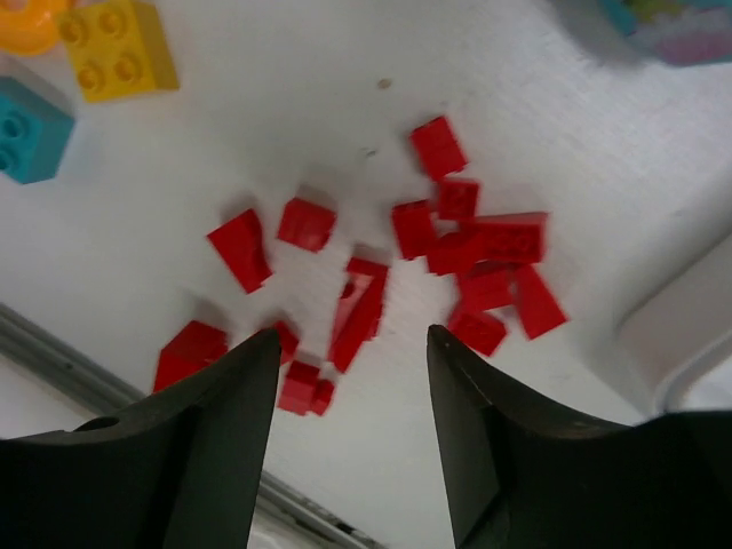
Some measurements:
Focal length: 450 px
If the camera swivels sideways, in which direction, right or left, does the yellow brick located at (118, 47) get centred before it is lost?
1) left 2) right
1
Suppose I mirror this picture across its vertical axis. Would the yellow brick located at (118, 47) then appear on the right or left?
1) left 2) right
2
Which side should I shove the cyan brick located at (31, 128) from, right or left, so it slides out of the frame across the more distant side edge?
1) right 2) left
2
